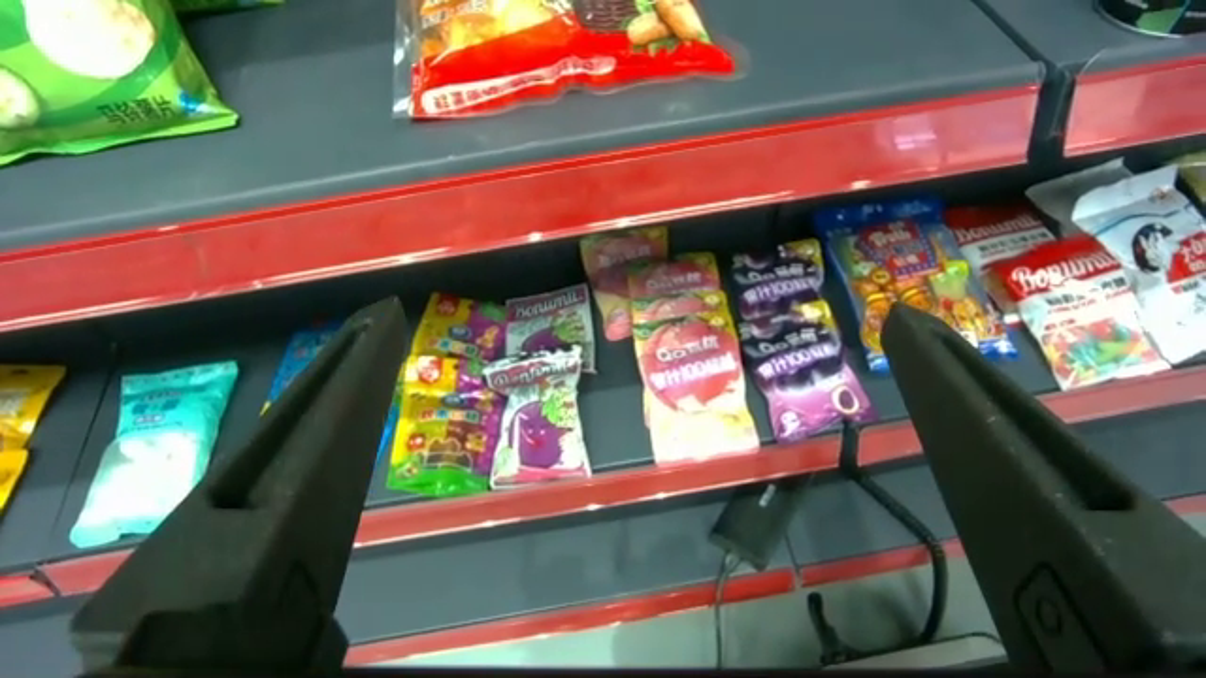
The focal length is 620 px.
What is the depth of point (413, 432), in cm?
68.1
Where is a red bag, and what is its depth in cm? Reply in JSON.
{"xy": [509, 49], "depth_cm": 32.8}
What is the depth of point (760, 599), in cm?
100.2
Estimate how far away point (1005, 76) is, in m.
0.319
